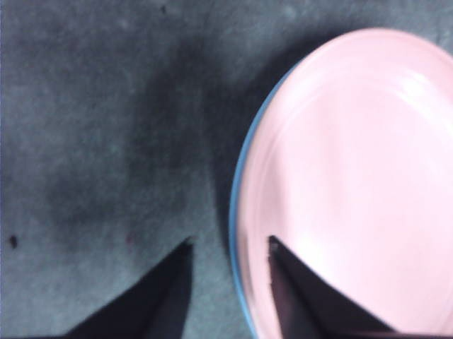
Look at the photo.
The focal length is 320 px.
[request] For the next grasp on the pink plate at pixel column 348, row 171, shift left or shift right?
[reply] right
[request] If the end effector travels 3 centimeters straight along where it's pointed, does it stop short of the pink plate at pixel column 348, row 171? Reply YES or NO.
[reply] YES
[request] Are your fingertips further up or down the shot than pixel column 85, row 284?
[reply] up
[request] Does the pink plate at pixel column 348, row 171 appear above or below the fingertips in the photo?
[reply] above
